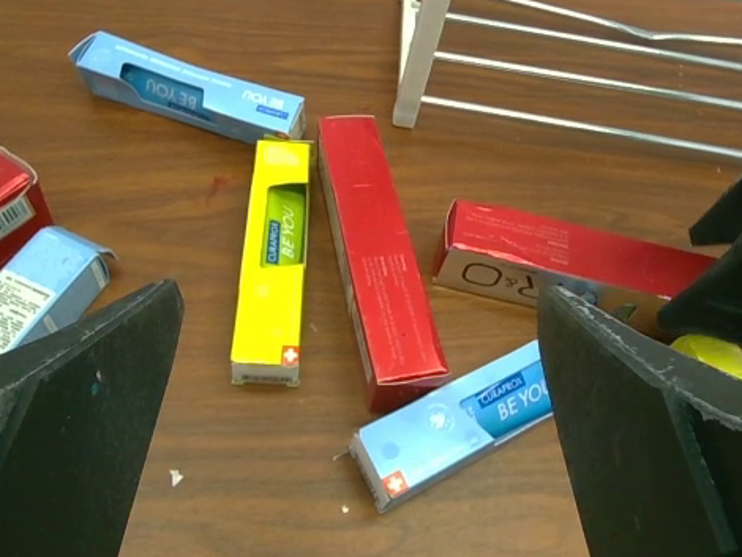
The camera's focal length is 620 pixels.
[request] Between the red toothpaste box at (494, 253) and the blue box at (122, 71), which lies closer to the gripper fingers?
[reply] red toothpaste box
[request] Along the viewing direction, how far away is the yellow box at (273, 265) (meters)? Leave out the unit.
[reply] 0.36
